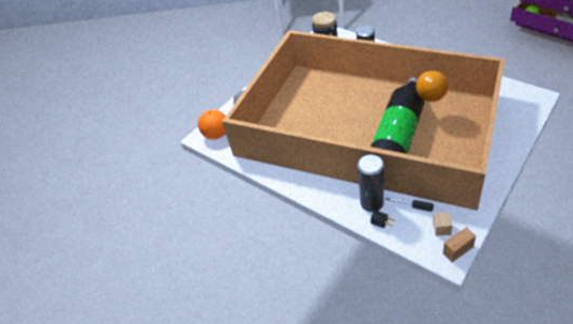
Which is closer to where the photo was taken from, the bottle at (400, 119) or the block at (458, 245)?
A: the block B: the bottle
A
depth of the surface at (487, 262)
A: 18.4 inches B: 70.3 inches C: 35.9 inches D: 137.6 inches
B
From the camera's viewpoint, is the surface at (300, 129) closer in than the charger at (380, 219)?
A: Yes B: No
B
